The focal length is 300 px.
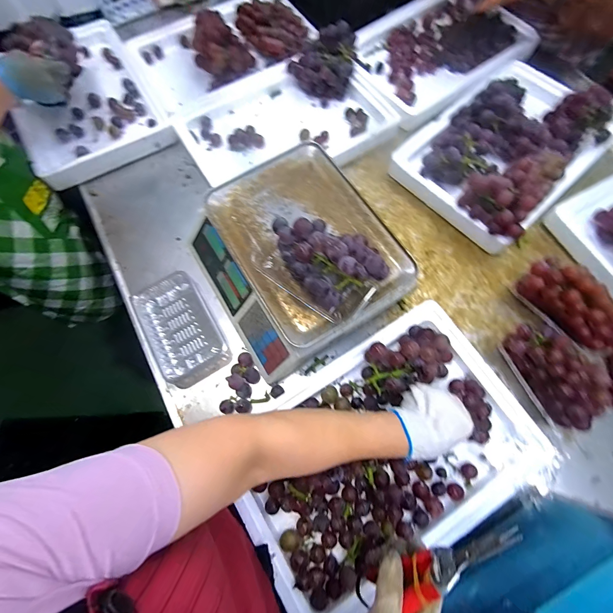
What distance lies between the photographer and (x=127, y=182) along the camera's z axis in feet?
2.318

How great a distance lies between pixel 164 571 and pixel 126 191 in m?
0.743

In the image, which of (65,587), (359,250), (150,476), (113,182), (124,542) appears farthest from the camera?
(113,182)

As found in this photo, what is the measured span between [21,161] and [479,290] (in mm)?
947

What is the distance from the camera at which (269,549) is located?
1.377ft

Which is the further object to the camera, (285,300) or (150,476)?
(285,300)

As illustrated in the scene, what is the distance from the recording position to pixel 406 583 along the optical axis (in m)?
0.305

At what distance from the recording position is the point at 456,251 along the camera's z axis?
0.631 meters

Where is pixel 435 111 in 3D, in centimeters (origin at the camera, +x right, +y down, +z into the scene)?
(30.3, -45.8, 71.4)

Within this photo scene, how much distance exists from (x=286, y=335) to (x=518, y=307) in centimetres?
47.1

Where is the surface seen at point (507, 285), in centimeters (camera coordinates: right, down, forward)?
(40.1, -4.1, 60.8)

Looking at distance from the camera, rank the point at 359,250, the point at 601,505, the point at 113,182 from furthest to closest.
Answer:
1. the point at 113,182
2. the point at 601,505
3. the point at 359,250

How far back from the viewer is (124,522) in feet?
0.591

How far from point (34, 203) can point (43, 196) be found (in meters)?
0.027

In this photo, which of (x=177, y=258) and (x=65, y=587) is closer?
(x=65, y=587)

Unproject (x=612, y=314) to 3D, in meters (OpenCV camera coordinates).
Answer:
(0.517, 0.014, 0.513)

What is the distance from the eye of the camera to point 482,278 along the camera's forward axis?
61.3 centimetres

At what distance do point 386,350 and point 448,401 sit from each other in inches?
4.35

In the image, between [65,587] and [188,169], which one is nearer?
[65,587]

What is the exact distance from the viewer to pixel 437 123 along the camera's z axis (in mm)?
694

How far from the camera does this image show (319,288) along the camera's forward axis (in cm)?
41.0

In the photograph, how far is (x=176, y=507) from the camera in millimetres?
209

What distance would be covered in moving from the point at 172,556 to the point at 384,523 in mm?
347
